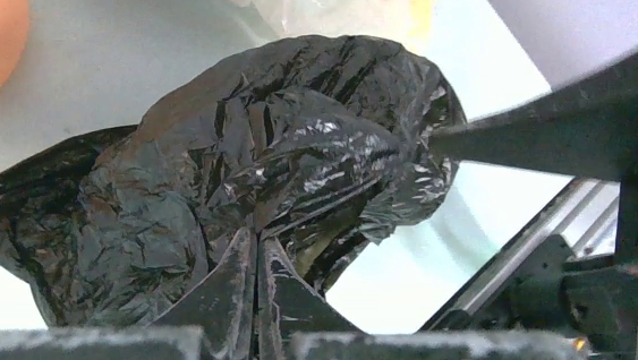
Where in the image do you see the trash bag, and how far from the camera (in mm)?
(257, 172), 158 mm

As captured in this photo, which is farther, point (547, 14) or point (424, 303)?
point (547, 14)

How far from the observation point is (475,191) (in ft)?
1.831

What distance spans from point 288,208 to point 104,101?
0.322 meters

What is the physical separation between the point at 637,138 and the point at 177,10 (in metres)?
0.404

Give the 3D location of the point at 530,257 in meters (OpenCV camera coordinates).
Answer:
(0.223, 0.083, 0.544)

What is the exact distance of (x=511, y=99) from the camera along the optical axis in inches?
24.85

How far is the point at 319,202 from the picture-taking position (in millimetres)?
155

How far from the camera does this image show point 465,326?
489mm

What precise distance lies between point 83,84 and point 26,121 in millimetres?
57

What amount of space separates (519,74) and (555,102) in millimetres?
510

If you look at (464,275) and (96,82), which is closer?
(96,82)

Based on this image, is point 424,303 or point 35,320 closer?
point 35,320

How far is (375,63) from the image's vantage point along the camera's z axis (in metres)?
0.221

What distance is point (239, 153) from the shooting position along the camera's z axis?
16.5cm

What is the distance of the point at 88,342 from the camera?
32 millimetres

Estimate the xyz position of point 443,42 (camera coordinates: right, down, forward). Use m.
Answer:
(0.148, -0.166, 0.609)

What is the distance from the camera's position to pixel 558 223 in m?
0.587
